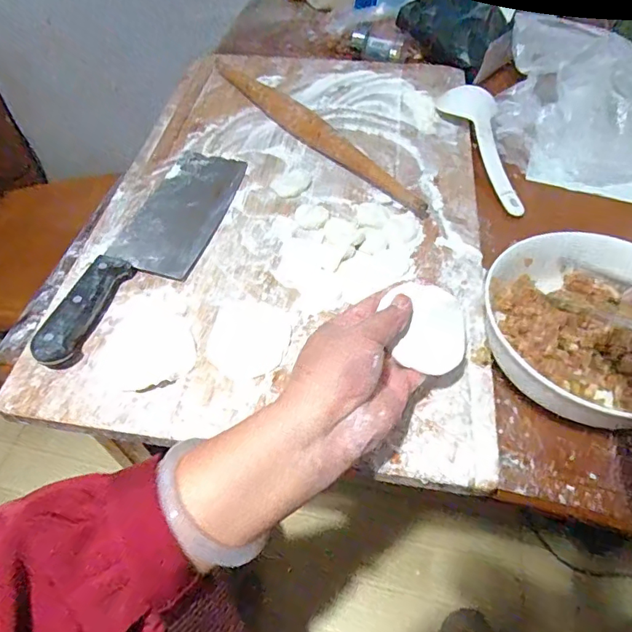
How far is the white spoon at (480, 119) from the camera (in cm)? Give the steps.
Opposite edges: (443, 93), (524, 214)
Real span across the view ~ 17.4 cm
Apparent span = sqrt((524 - 443)**2 + (214 - 93)**2) = 146 px
Focal length ~ 470 px
Distance from the camera = focal length * real span / apparent span = 470 * 17.4 / 146 = 56.0 cm
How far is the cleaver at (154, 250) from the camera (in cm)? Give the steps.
Opposite edges: (233, 159), (56, 369)
Real span across the view ~ 27.3 cm
Apparent span = sqrt((233 - 56)**2 + (369 - 159)**2) = 275 px
Distance from the camera = focal length * real span / apparent span = 470 * 27.3 / 275 = 46.7 cm
